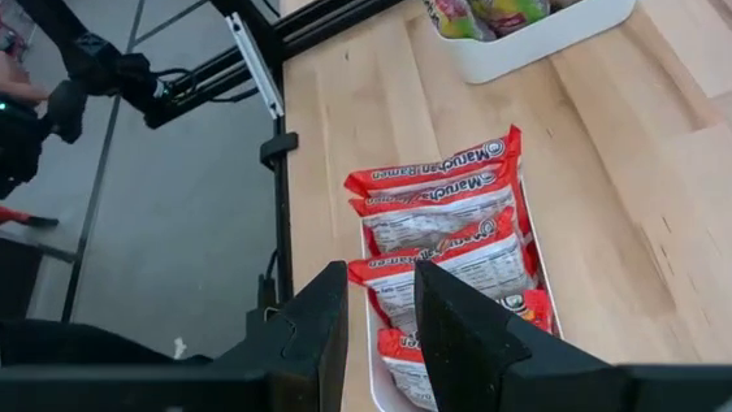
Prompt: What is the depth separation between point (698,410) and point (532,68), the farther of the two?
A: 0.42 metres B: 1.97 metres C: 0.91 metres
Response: A

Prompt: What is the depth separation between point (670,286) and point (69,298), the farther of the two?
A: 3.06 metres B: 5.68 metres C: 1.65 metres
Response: C

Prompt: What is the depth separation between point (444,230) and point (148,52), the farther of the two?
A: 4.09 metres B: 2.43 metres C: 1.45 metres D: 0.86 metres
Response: B

